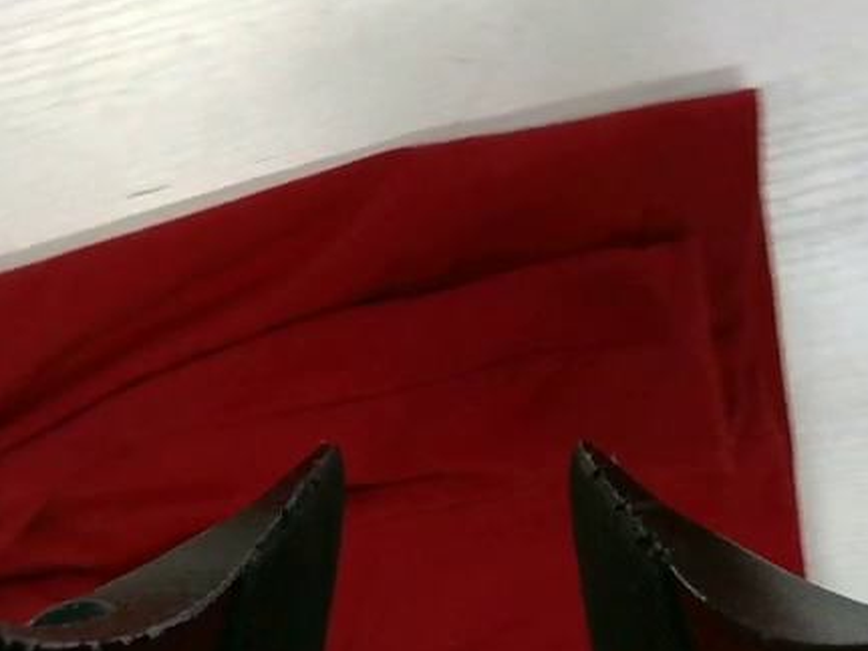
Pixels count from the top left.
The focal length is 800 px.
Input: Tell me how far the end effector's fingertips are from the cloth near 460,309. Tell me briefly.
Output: The distance from the fingertips to the cloth near 460,309 is 5.2 cm.
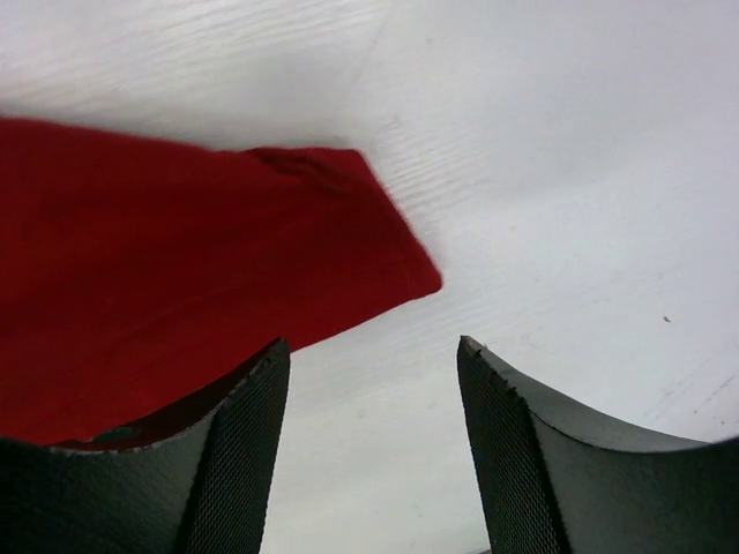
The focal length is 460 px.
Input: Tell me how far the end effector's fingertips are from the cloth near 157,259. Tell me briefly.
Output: The distance from the fingertips to the cloth near 157,259 is 9.7 cm.
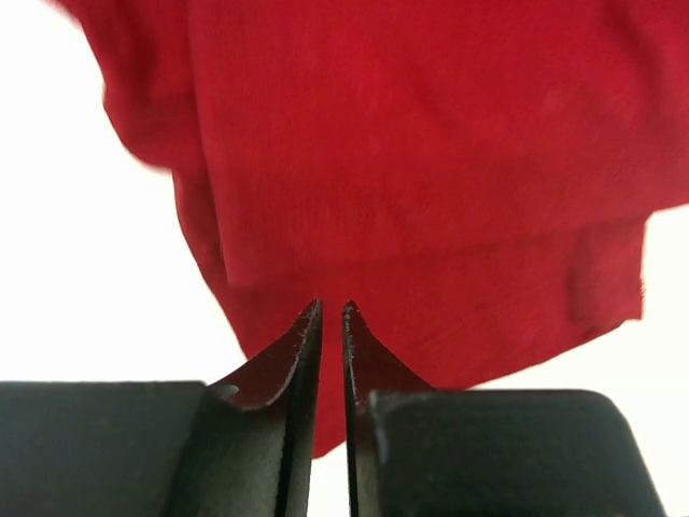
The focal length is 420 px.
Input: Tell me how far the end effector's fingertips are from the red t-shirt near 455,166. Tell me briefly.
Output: The distance from the fingertips to the red t-shirt near 455,166 is 8.3 cm.
